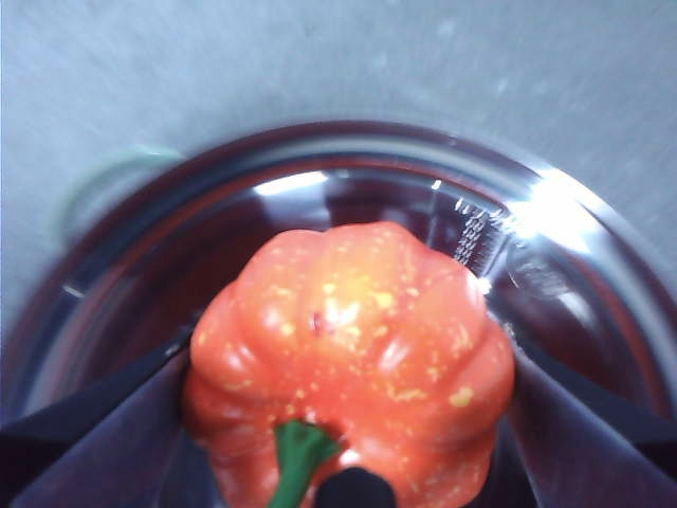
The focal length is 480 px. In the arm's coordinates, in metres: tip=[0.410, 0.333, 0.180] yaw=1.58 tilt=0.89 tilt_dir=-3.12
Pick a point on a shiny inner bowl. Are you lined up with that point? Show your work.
Shiny inner bowl: pixel (571, 286)
Spot straight below the gripper: (346, 344)
Error right in the image ≈ 0.087 m
Error up in the image ≈ 0.039 m
Image right, in the arm's axes = (cos(yaw), sin(yaw)) = (cos(1.58), sin(1.58)) = (-0.009, 1.000)
Image up, in the arm's axes = (-sin(yaw), cos(yaw)) = (-1.000, -0.009)
Move = error right · image right + error up · image up = 0.087 · (-0.009, 1.000) + 0.039 · (-1.000, -0.009) = (-0.040, 0.087) m
Target = tip + move = (0.410, 0.333) + (-0.040, 0.087) = (0.370, 0.420) m
Length of the move = √((-0.040)² + 0.087²) = 0.096 m
Lined up (within 0.02 m)? 0.096 ≥ 0.02, so no
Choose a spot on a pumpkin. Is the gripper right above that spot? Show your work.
Pumpkin: pixel (354, 359)
Spot straight below the gripper: (346, 344)
Error right in the image ≈ 0.002 m
Error up in the image ≈ -0.016 m
Image right, in the arm's axes = (cos(yaw), sin(yaw)) = (cos(1.58), sin(1.58)) = (-0.009, 1.000)
Image up, in the arm's axes = (-sin(yaw), cos(yaw)) = (-1.000, -0.009)
Move = error right · image right + error up · image up = 0.002 · (-0.009, 1.000) + (-0.016) · (-1.000, -0.009) = (0.016, 0.002) m
Target = tip + move = (0.410, 0.333) + (0.016, 0.002) = (0.426, 0.335) m
Length of the move = √(0.016² + 0.002²) = 0.016 m
Lined up (within 0.02 m)? 0.016 < 0.02, so yes
